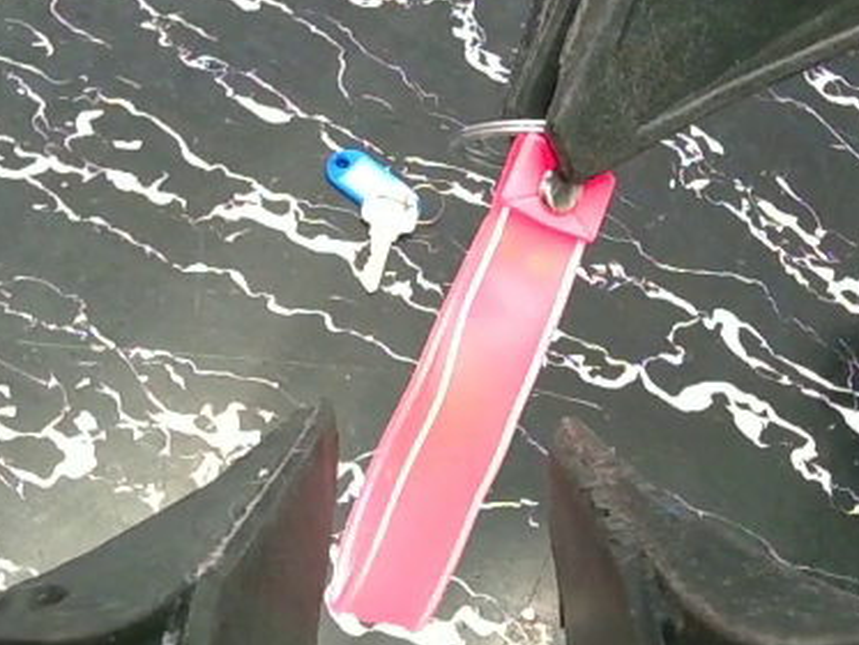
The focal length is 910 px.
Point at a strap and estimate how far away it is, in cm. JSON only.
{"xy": [447, 438], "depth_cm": 15.6}
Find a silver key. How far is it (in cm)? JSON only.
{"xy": [390, 215], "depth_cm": 40.2}
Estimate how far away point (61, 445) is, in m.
0.32
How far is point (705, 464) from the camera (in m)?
0.39
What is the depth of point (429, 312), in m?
0.39
